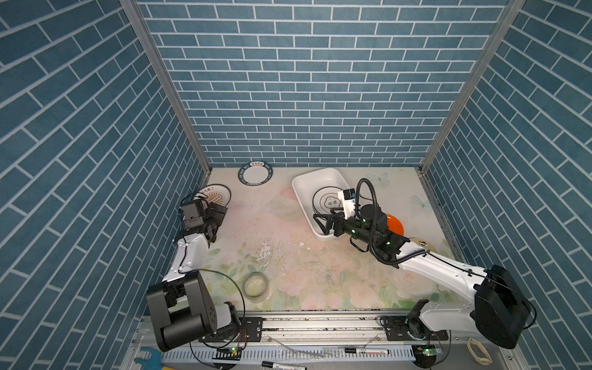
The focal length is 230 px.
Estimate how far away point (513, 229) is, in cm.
72.9
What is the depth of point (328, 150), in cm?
119.9
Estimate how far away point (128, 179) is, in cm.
72.1
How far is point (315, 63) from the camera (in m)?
0.87
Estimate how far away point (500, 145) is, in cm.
78.9
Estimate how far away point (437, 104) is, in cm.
100.5
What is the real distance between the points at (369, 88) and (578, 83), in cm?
58.3
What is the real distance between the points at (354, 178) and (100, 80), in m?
1.04
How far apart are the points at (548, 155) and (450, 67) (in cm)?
47.1
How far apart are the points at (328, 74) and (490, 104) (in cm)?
60.8
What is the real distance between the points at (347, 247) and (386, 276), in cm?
18.3
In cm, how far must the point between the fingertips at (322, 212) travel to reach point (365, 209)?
19.1
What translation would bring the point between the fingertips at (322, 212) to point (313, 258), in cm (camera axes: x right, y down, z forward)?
-2.7, 19.9, 13.6
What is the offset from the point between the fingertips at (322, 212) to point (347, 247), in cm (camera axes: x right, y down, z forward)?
11.4, 16.5, 16.7
